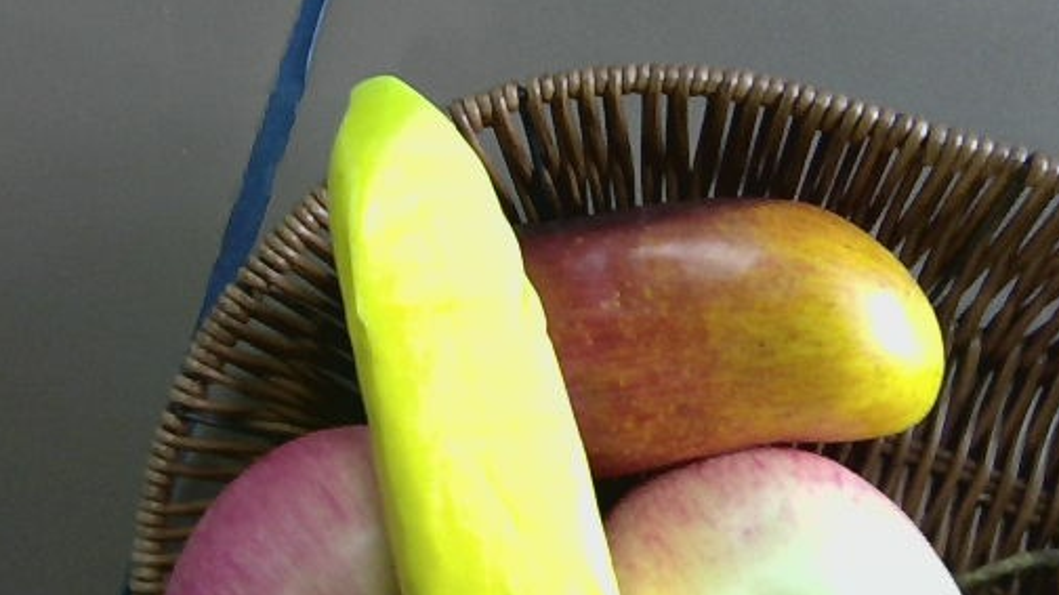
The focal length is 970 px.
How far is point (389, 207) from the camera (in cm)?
17.6
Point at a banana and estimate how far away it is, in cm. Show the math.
Pixel: (494, 530)
Edges: (368, 418), (560, 375)
Apparent size = √((560 − 368)² + (418 − 375)²) = 197 px
Real size ≈ 3.4 cm
Distance = focal length × real size ÷ apparent size = 970 × 3.4 ÷ 197 = 16.7 cm
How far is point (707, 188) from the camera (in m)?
0.239
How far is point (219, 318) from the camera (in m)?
0.233
